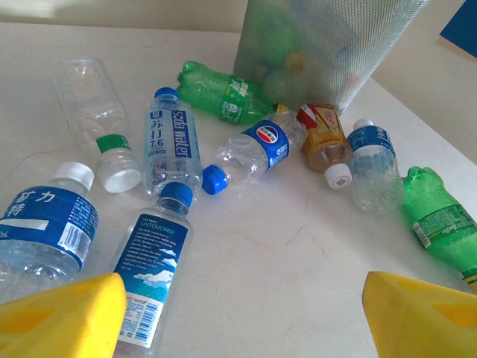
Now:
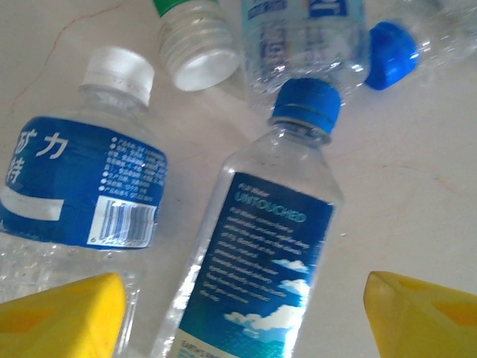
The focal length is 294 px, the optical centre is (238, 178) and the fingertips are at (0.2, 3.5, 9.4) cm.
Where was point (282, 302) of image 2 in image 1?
[163, 268]
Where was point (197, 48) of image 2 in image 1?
[120, 168]
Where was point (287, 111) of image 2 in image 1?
[166, 195]
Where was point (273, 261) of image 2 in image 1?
[159, 249]
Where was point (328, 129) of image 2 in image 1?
[186, 204]
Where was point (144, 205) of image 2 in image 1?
[87, 235]
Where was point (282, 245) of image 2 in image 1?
[163, 243]
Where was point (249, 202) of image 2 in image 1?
[147, 225]
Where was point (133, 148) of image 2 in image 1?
[86, 204]
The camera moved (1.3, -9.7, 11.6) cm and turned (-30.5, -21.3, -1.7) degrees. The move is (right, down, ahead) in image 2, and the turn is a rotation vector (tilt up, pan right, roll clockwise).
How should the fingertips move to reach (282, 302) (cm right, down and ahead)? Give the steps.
In image 1: (163, 268)
Lens distortion: small
Corrected for the turn = (163, 268) rotated by (30.5, 21.3, 1.7) degrees = (277, 105)
Disparity in y = 105 - 302 = -197 px
Pixels from centre = 105 - 178 = -73 px
Depth = (focal length · move down - pixels from centre · move ahead) / disparity = (294 · (-9.7) - (-73) · 11.6) / (-197) = (-2851.8 - (-846.8)) / (-197) = -2005 / (-197) = 10.2 cm
Right of the camera = (x - centre x) · depth / focal length = (282 - 238) · 10.2 / 294 = 1.5 cm
Down from the camera = (y - centre y) · depth / focal length = (302 - 178) · 10.2 / 294 = 4.3 cm
Offset = (right, down, depth) - fingertips = (1.5, 4.3, 10.2) - (0.2, 3.5, 9.4) = (1.3, 0.8, 0.8) cm
Would the fingertips close on that exact spot? maybe
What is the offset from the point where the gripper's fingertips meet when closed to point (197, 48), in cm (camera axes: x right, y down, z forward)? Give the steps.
In image 1: (120, 168)
Lens distortion: small
Corrected for the turn = (120, 168) rotated by (30.5, 21.3, 1.7) degrees = (231, -5)
Disparity in y = -5 - 48 = -53 px
Pixels from centre = -5 - 178 = -183 px
Depth = (focal length · move down - pixels from centre · move ahead) / disparity = (294 · (-9.7) - (-183) · 11.6) / (-53) = (-2851.8 - (-2122.8)) / (-53) = -729 / (-53) = 13.8 cm
Right of the camera = (x - centre x) · depth / focal length = (197 - 238) · 13.8 / 294 = -1.9 cm
Down from the camera = (y - centre y) · depth / focal length = (48 - 178) · 13.8 / 294 = -6.1 cm
Offset = (right, down, depth) - fingertips = (-1.9, -6.1, 13.8) - (0.2, 3.5, 9.4) = (-2.1, -9.6, 4.4) cm
Would the fingertips close on that exact spot? no
